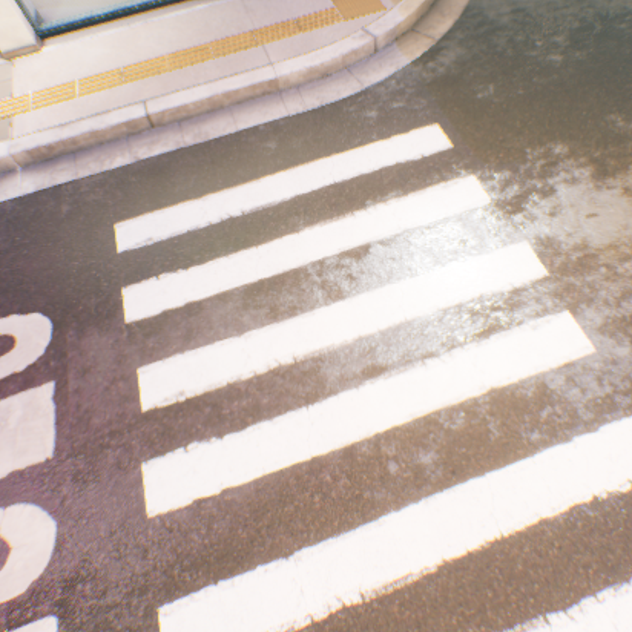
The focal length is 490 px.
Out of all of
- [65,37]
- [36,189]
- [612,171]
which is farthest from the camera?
[65,37]

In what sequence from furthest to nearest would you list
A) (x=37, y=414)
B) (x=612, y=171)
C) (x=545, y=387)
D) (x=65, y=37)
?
1. (x=65, y=37)
2. (x=612, y=171)
3. (x=37, y=414)
4. (x=545, y=387)

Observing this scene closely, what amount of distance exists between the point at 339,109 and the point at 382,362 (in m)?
2.75

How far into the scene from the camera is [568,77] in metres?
4.66

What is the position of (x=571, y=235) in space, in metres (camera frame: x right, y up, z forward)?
(2.05, 0.66, 3.85)

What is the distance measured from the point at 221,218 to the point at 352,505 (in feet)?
8.44

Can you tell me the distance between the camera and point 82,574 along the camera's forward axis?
10.5ft

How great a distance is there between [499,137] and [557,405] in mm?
2521

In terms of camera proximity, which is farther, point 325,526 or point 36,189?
point 36,189

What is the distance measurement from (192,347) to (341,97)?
117 inches

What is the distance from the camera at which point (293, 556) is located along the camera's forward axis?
310cm

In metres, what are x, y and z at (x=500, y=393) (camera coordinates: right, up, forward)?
(1.25, -0.50, 3.37)

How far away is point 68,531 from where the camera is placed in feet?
10.9

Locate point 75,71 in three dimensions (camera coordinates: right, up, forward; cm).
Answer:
(-267, 274, 526)

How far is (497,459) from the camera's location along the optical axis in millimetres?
3194

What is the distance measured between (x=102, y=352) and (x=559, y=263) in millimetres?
3602

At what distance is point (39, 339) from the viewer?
13.1ft

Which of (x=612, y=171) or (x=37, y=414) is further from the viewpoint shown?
(x=612, y=171)

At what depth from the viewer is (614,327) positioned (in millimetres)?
3474

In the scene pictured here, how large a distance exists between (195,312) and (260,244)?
78 centimetres

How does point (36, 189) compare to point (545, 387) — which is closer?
point (545, 387)

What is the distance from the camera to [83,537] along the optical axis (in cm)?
329

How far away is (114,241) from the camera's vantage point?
436 cm
